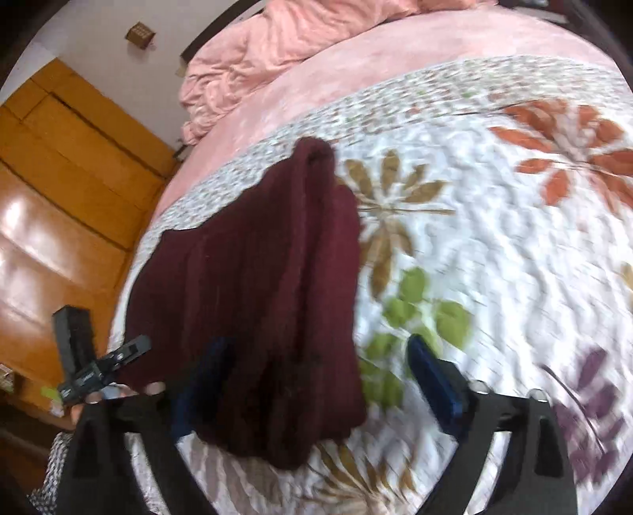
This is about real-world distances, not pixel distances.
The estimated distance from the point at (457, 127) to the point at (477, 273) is 13 centimeters.
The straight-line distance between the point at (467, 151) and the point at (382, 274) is 12 centimeters.
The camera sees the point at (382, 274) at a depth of 15 centimeters.
